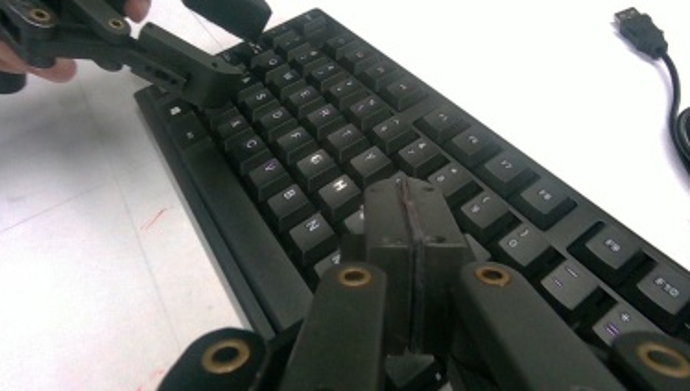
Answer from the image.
How far does the point at [24, 319] lie from the point of view of this shot?
Answer:
~6.6 inches
Work out how far the point at [526, 382] is from the point at [563, 246].
Answer:
~4.2 inches
how far away is the point at [635, 130] from the camera in this shot
Answer:
~7.5 inches
Distance from camera to the point at [526, 382]: does it exceed 3 inches?
Answer:
no
Give me the range from the camera to the point at [563, 246].
Answer:
~5.5 inches
Which one is deeper in the image, the point at [635, 296] or the point at [294, 218]?
Answer:
the point at [294, 218]
The point at [321, 71] is how far from the camera?
Answer:
~8.4 inches
Can you estimate how far the point at [321, 71] is from the point at [635, 296]?
Answer:
~6.7 inches
